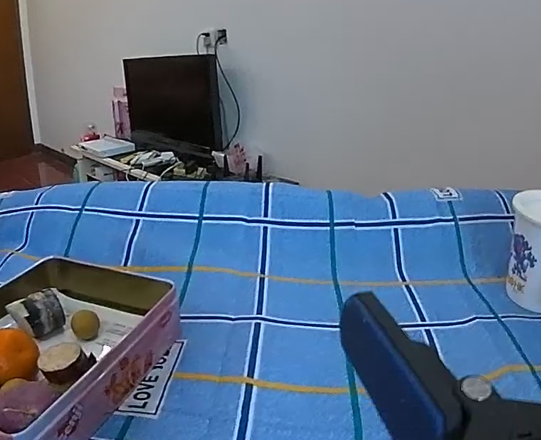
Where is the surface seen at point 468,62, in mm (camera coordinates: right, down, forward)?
(655, -463, 1226)

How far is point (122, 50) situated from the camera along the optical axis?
2.529m

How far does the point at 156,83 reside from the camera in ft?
6.958

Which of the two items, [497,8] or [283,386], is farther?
[497,8]

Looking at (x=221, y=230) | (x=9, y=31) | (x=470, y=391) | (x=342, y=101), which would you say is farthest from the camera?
(x=9, y=31)

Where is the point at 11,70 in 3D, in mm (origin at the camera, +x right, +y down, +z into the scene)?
(-2600, -1525, 3689)

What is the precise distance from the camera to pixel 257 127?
6.342ft

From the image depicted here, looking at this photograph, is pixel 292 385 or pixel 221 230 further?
pixel 221 230

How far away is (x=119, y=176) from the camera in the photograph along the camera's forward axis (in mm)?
2183

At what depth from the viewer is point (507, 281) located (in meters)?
0.415

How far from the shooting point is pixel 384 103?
4.863 ft

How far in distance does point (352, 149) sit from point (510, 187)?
24.70 inches

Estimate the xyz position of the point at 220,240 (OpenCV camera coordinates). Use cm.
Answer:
(-5.7, 2.3, 49.9)

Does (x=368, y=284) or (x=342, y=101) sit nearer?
(x=368, y=284)

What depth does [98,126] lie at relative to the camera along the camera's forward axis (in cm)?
302.1

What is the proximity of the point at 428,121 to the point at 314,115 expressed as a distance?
49.0 cm

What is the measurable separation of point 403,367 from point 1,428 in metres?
0.229

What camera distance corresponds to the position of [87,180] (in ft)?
8.440

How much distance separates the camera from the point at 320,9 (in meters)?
1.526

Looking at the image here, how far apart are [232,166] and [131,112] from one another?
91.9 cm

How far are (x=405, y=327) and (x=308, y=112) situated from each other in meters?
1.448

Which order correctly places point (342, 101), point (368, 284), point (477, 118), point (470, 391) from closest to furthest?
point (470, 391), point (368, 284), point (477, 118), point (342, 101)

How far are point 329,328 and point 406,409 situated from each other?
0.295 meters
